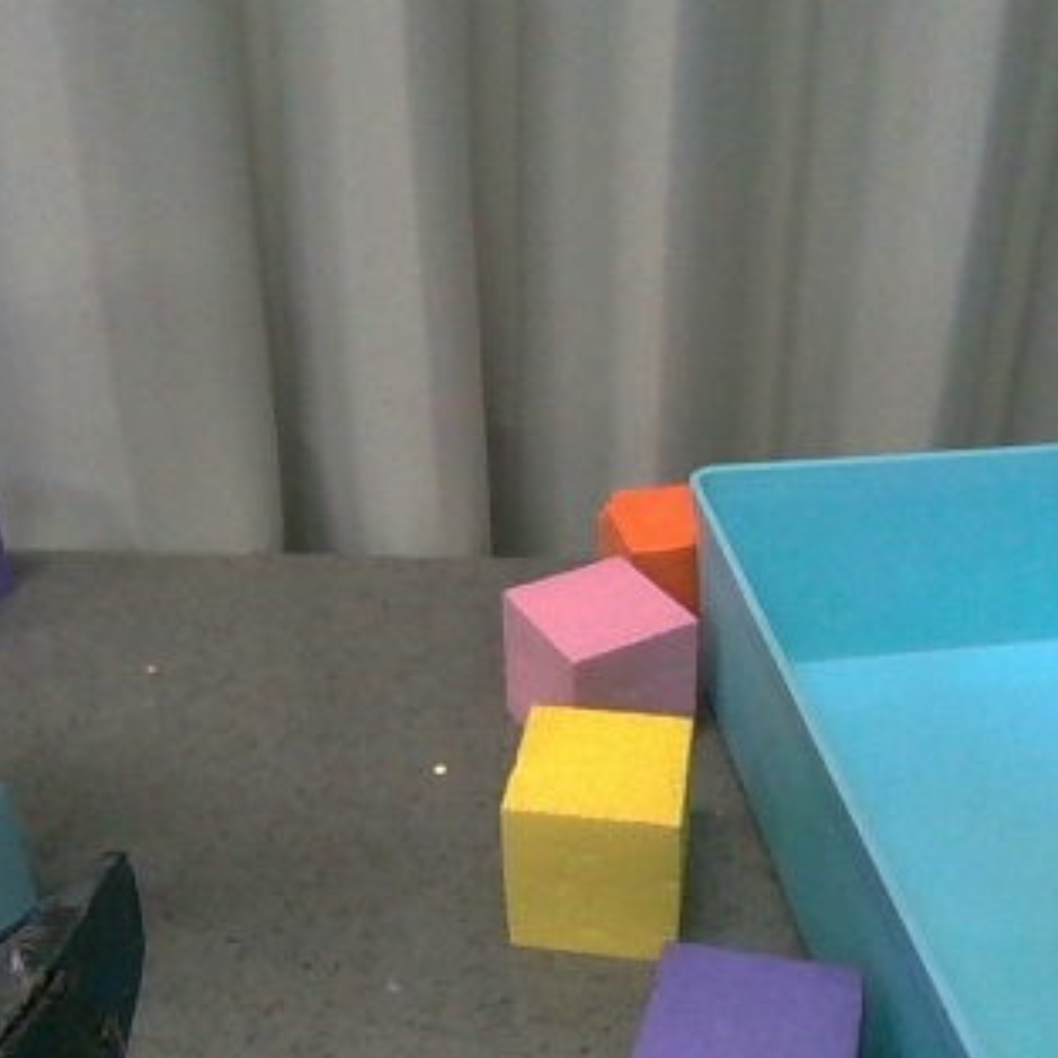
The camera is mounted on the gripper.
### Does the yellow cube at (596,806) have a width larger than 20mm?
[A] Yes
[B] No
[A] Yes

